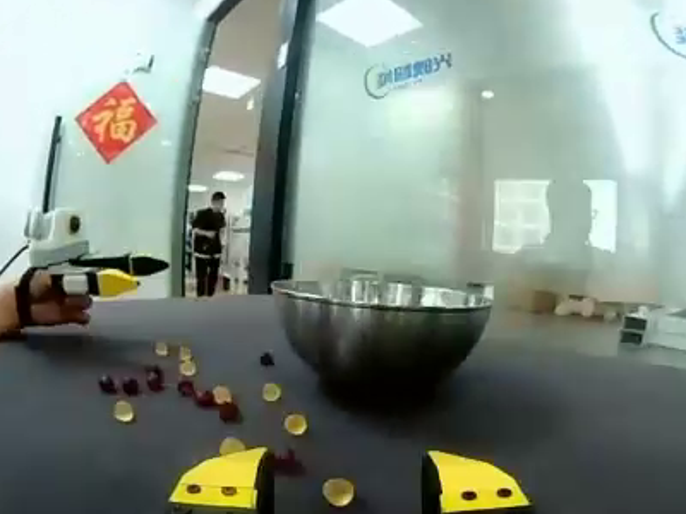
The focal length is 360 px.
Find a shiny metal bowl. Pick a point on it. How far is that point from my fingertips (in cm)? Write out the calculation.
Where the fingertips would meet: at (376, 430), depth ≈ 12.8 cm
Shiny metal bowl: at (361, 329), depth ≈ 25.0 cm
Ahead = object depth − fingertip depth = 25.0 − 12.8 = 12.2 cm
Right of the fingertips ≈ -0.1 cm
Down from the fingertips ≈ -2.3 cm
Total distance = √(ahead² + right² + down²) = √(12.2² + (-0.1)² + (-2.3)²) = 12.4 cm
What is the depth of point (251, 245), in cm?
108.7
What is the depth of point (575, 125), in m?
0.487
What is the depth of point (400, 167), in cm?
75.4
